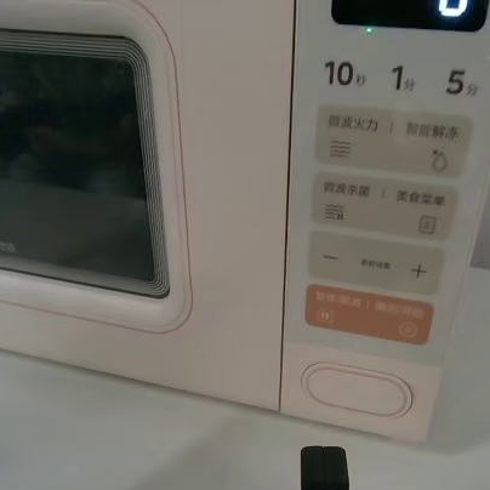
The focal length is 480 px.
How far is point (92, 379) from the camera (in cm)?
30.5
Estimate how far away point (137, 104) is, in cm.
20.7
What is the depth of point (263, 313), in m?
0.24
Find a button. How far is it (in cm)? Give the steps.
Position in the image: (357, 391)
Opposite edges: (302, 378), (411, 400)
Span in the image = sqrt((411 - 302)**2 + (400 - 378)**2) = 111 px
True span ~ 5.7 cm
Distance from the camera = focal length * true span / span in the image = 480 * 5.7 / 111 = 24.6 cm
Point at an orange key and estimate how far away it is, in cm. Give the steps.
Position in the image: (369, 313)
Opposite edges: (306, 304), (431, 325)
Span in the image = sqrt((431 - 306)**2 + (325 - 304)**2) = 127 px
True span ~ 5.9 cm
Distance from the camera = focal length * true span / span in the image = 480 * 5.9 / 127 = 22.3 cm
